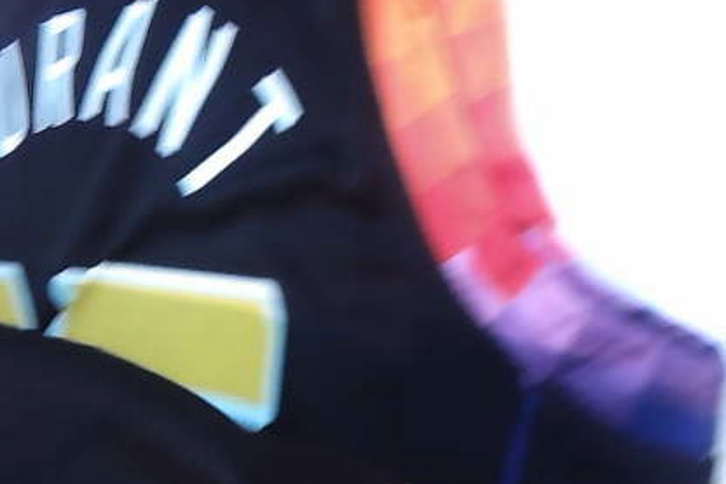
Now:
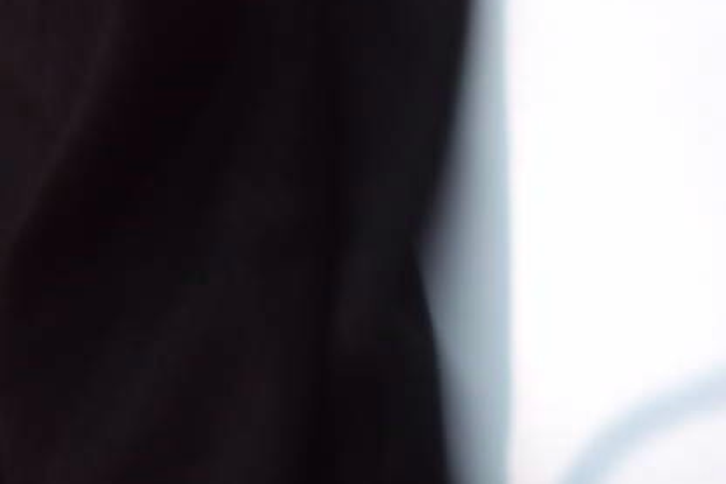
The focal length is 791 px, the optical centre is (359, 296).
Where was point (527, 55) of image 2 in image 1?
out of view
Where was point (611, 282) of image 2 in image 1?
out of view
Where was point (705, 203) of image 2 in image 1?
out of view
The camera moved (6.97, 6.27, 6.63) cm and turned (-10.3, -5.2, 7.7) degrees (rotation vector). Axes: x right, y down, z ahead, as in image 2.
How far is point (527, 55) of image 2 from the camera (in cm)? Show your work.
In image 1: out of view, so can't triangulate
Depth by eye ≈ 9.9 cm
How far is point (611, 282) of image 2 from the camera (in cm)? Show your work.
In image 1: out of view, so can't triangulate
Depth by eye ≈ 9.6 cm
